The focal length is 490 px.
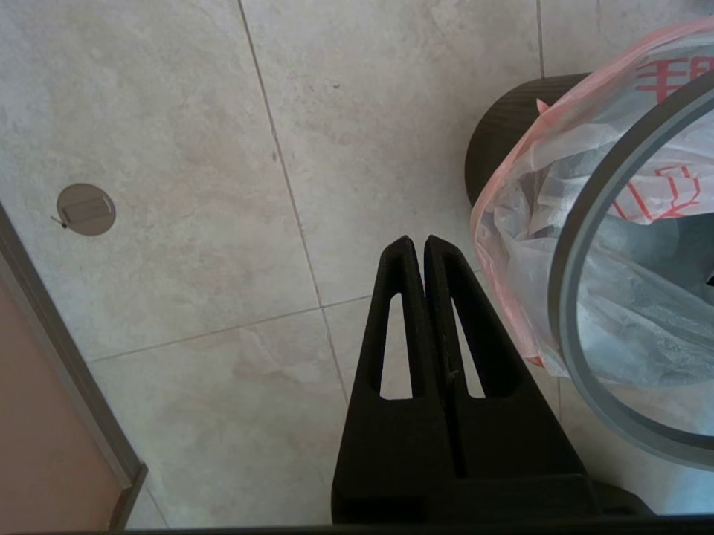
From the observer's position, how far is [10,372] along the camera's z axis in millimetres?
507

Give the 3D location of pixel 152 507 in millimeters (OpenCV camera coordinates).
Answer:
(-299, 352, 710)

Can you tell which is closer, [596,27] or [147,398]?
[596,27]

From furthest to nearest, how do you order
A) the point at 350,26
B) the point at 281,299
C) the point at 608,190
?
the point at 281,299, the point at 350,26, the point at 608,190

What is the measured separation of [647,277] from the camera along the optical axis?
385 millimetres

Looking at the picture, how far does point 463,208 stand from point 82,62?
0.433 metres

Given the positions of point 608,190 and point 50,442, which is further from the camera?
point 50,442

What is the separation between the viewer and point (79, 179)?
1.739ft

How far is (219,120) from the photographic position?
521 mm

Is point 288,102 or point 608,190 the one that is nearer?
point 608,190

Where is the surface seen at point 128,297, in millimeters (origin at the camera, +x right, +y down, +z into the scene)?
(-273, 36, 586)

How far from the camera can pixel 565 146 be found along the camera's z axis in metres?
0.281

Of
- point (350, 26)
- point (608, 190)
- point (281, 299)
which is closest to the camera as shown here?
point (608, 190)

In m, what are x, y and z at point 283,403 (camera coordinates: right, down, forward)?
(-0.099, 0.186, 0.662)

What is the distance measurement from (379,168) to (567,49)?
24.5 cm

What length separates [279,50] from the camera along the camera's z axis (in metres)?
0.500

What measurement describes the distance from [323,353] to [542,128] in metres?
0.425

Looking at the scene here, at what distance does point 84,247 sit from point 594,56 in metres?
0.616

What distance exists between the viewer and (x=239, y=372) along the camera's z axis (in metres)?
0.638

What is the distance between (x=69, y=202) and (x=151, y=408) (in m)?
0.285

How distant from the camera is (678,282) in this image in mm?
398

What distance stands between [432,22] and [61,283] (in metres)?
0.510

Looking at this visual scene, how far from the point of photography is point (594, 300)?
0.361 metres
